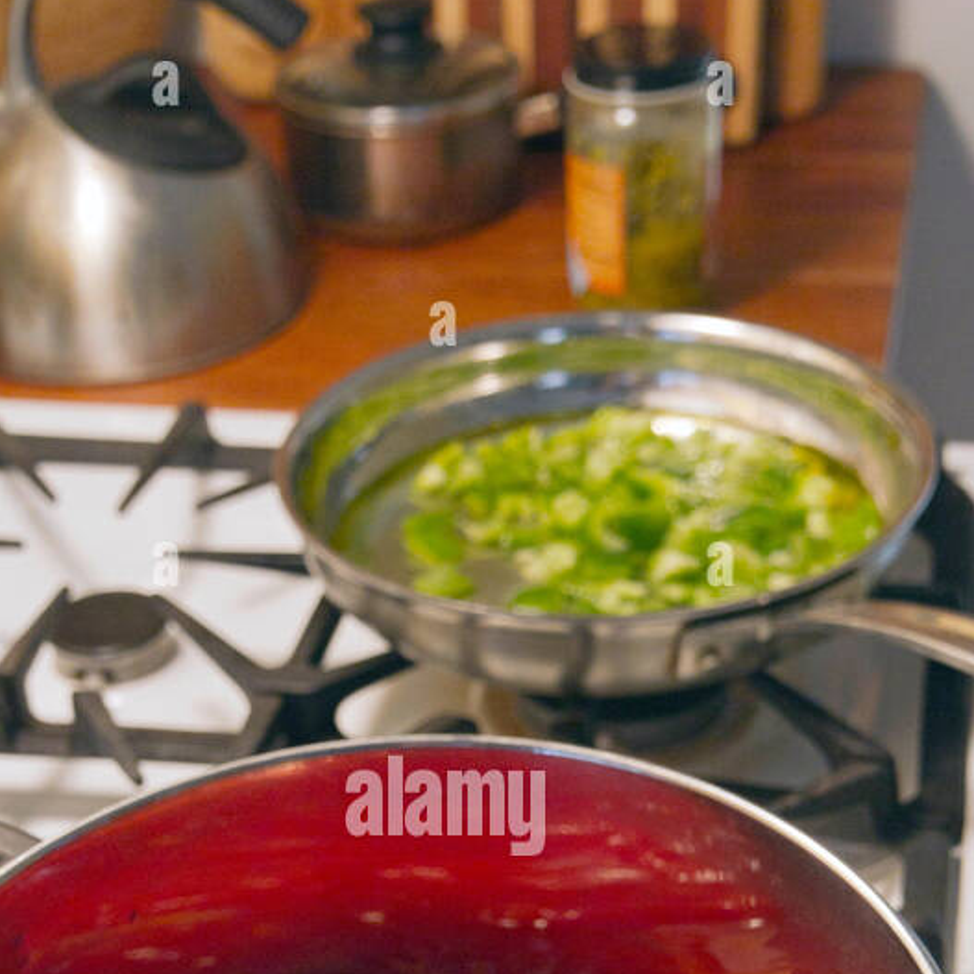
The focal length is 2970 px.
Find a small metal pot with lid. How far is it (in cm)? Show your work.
Pixel: (407, 128)
Endpoints: (285, 133), (555, 121)
Apparent span = sqrt((555 - 285)**2 + (133 - 121)**2) = 270 px
Physical span ~ 12.0 cm
Distance from the camera = focal length * physical span / apparent span = 2970 * 12.0 / 270 = 132.0 cm
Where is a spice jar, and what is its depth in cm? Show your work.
Pixel: (640, 167)
Endpoints: (640, 305), (644, 24)
Apparent span = sqrt((644 - 640)**2 + (305 - 24)**2) = 281 px
Physical span ~ 11.6 cm
Distance from the camera = focal length * physical span / apparent span = 2970 * 11.6 / 281 = 122.6 cm
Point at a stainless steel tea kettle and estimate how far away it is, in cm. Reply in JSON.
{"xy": [100, 174], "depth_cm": 120.5}
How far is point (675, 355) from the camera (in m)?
1.120
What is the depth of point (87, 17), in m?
1.440
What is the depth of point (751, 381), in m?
1.106
